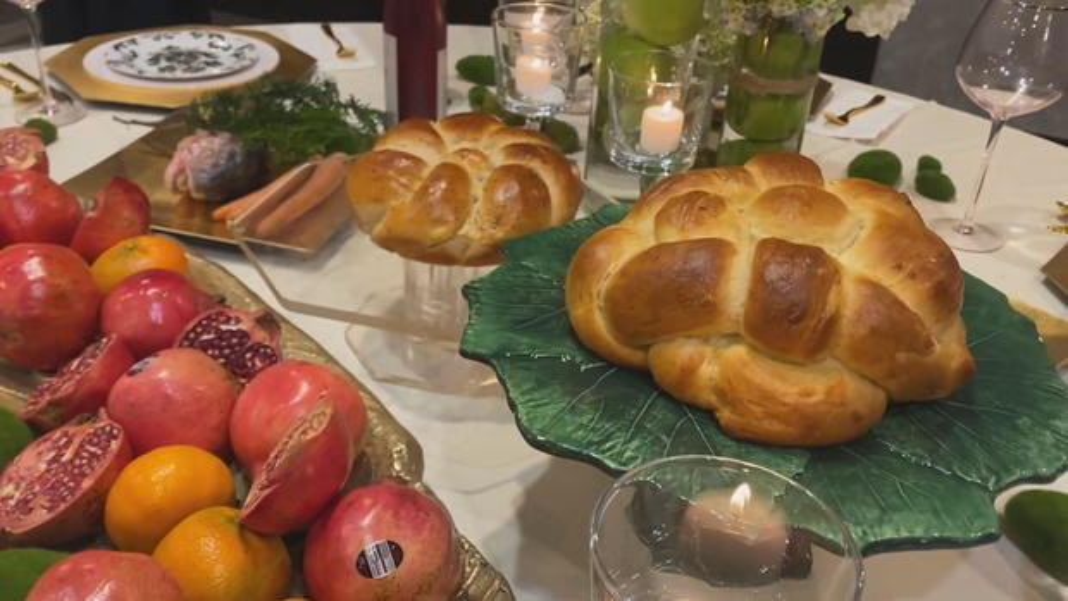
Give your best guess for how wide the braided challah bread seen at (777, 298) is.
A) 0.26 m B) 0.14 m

A) 0.26 m

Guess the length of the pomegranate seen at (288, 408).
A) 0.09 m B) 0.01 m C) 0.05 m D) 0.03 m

A) 0.09 m

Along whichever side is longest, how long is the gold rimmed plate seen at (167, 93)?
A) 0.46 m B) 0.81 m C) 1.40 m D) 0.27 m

D) 0.27 m

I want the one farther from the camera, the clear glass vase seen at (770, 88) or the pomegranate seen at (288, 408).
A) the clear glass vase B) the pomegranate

A) the clear glass vase

